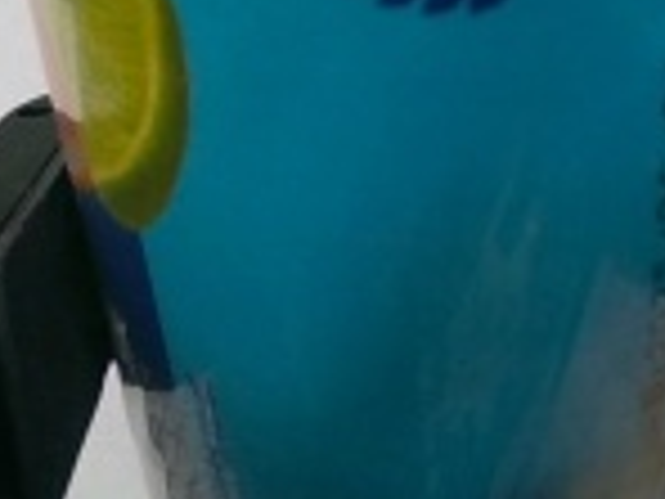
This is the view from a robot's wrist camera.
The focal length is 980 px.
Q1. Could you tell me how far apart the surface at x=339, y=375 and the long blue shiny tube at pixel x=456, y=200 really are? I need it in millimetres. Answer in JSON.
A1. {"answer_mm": 17}

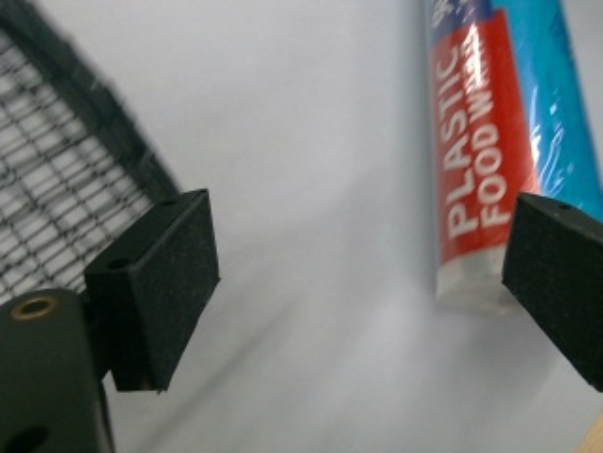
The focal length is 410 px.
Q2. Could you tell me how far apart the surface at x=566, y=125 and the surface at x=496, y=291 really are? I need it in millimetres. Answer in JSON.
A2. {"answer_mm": 63}

